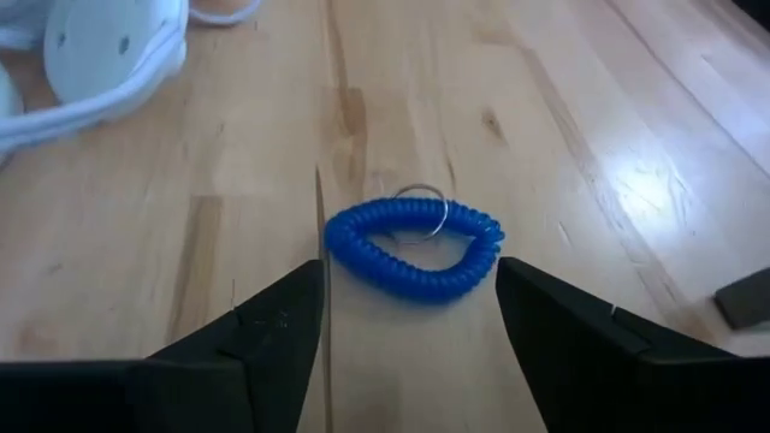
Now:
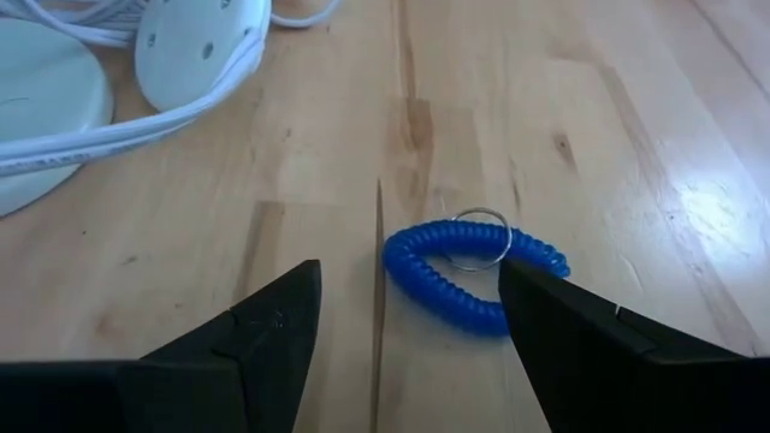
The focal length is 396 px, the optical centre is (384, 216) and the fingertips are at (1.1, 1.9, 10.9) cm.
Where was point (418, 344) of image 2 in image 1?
[364, 316]
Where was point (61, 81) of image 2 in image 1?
out of view
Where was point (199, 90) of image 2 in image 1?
[115, 82]
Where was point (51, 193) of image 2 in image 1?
out of view
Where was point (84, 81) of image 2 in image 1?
out of view
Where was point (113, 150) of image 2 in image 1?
[19, 145]
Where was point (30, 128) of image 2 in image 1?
out of view
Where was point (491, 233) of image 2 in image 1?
[429, 208]
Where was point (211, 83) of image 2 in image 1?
[127, 73]
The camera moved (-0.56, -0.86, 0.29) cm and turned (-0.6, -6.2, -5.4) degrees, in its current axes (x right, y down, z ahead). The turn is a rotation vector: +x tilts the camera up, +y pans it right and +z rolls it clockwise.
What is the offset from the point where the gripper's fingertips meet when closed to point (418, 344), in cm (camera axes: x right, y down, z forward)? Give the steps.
In image 1: (364, 316)
Lens distortion: small
Corrected for the turn = (364, 316) rotated by (0.6, 6.2, 5.4) degrees = (398, 311)
Parallax in y = 311 - 344 = -33 px
Pixels from centre = 311 - 216 = 95 px
Depth = (focal length · move down - pixels from centre · move ahead) / parallax = (396 · (-0.86) - 95 · 0.29) / (-33) = (-340.56 - 27.55) / (-33) = -368.11 / (-33) = 11.2 cm
Right of the camera = (x - centre x) · depth / focal length = (418 - 384) · 11.2 / 396 = 1.0 cm
Down from the camera = (y - centre y) · depth / focal length = (344 - 216) · 11.2 / 396 = 3.6 cm
From the fingertips = (right, down, depth) - fingertips = (1.0, 3.6, 11.2) - (1.1, 1.9, 10.9) = (-0.1, 1.7, 0.3) cm
Would closing now pinch that exact spot? maybe
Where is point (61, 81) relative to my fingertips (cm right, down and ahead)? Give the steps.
In image 1: out of view, so can't triangulate
Depth by eye ≈ 14.3 cm
Right of the camera = (x - centre x) · depth / focal length = (61 - 384) · 14.3 / 396 = -11.7 cm
Down from the camera = (y - centre y) · depth / focal length = (81 - 216) · 14.3 / 396 = -4.9 cm
From the fingertips = (right, down, depth) - fingertips = (-11.7, -4.9, 14.3) - (1.1, 1.9, 10.9) = (-12.8, -6.8, 3.4) cm
Would closing now pinch that exact spot? no
